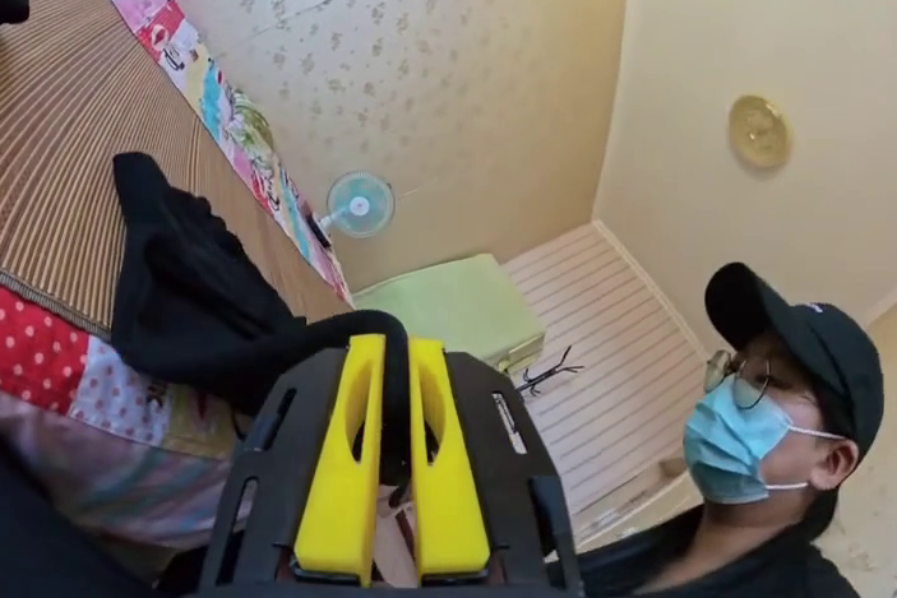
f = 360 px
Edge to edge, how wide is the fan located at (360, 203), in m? 0.439 m.
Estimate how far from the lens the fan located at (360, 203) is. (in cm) 219.9 cm.
